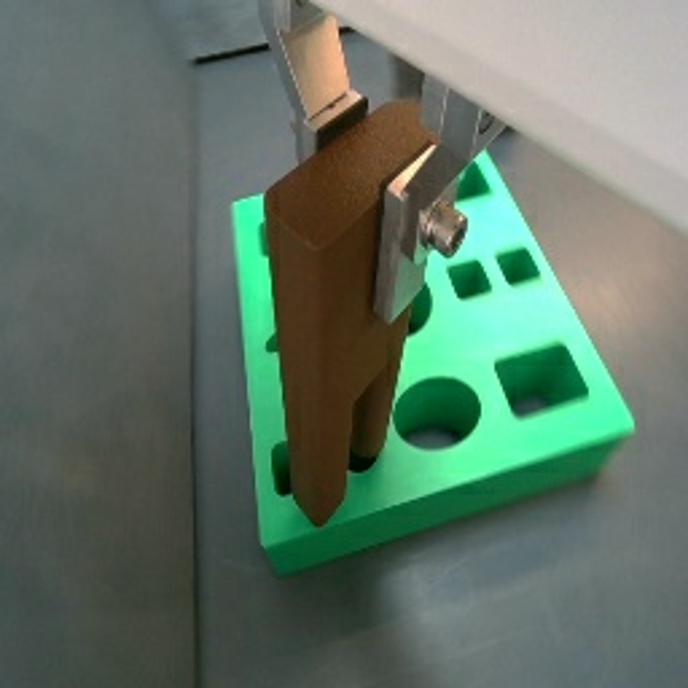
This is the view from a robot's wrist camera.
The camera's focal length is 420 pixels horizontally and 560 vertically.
How far do you reckon the spot at (162, 463) is from the spot at (409, 514)? Use a full sentence. The actual distance between the spot at (162, 463) and the spot at (409, 514) is close to 16.9cm.
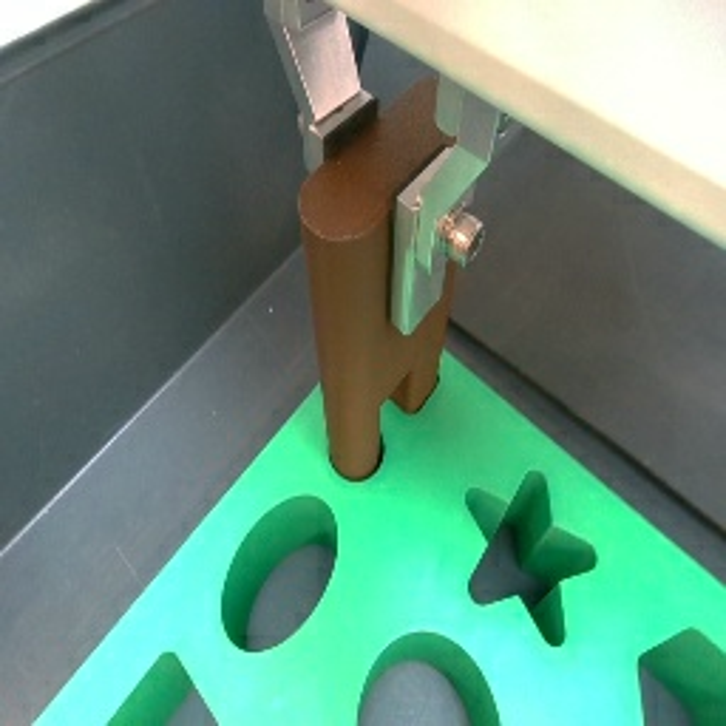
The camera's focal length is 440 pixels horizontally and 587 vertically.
How far do you reckon the spot at (355, 336) is from the spot at (477, 267)? Use a full sentence. The actual distance between the spot at (355, 336) and the spot at (477, 267) is close to 18.2cm.
